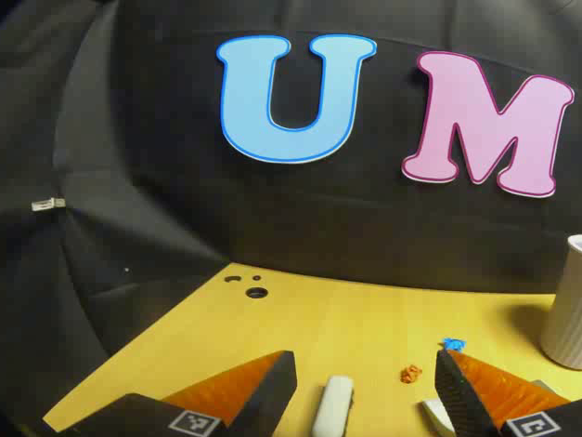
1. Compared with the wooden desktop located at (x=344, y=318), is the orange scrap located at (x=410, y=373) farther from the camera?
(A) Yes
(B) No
(B) No
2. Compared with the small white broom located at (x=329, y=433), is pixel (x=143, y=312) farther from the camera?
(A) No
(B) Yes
(B) Yes
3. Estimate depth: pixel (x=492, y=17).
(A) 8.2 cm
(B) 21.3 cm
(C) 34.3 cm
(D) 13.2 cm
(C) 34.3 cm
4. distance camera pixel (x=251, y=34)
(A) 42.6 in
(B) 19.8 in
(B) 19.8 in
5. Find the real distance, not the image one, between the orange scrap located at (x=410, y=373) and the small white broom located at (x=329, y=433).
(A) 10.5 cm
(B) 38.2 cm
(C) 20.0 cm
(C) 20.0 cm
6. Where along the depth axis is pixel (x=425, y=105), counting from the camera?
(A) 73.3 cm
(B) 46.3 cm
(B) 46.3 cm
